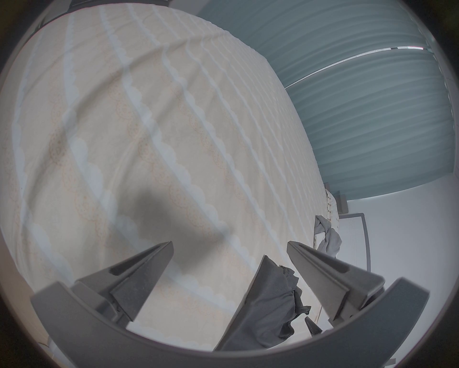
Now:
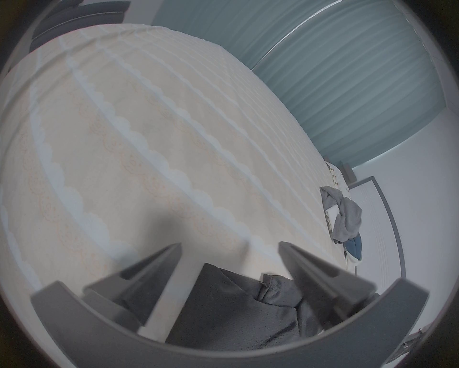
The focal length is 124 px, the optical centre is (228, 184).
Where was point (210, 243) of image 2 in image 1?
[268, 246]
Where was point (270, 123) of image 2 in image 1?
[296, 163]
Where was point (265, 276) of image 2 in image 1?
[280, 266]
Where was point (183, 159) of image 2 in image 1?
[263, 202]
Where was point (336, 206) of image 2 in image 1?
[323, 233]
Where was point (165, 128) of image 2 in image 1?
[257, 181]
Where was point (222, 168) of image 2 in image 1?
[275, 207]
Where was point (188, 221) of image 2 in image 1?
[263, 236]
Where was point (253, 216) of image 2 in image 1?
[281, 234]
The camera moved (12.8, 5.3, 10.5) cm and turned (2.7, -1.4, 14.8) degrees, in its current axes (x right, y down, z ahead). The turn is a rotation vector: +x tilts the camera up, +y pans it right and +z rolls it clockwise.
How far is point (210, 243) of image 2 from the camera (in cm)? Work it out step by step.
Match in image 1: (268, 246)
Lens distortion: too large to triangulate
Depth ~ 10.6 cm
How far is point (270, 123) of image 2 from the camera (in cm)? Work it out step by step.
Match in image 1: (296, 163)
Lens distortion: too large to triangulate
Depth ~ 34.0 cm
